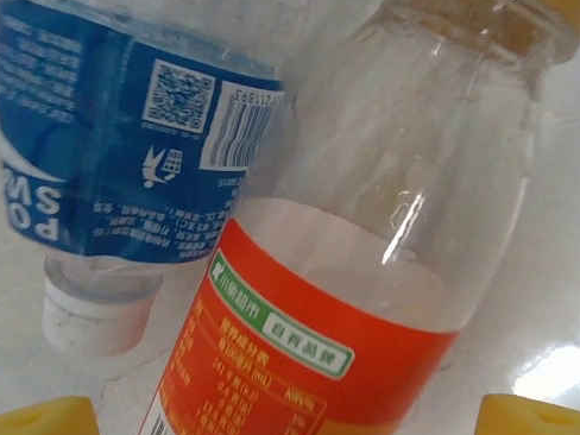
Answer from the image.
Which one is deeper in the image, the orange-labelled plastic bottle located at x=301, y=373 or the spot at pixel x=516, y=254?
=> the spot at pixel x=516, y=254
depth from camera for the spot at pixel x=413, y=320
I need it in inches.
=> 3.3 inches
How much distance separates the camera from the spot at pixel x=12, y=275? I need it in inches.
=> 7.7 inches
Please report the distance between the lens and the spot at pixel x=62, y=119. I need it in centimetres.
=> 9.0 centimetres
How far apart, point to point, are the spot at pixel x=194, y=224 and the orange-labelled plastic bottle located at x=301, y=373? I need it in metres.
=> 0.041 metres
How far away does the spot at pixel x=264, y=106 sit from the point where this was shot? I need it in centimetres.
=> 10.5 centimetres
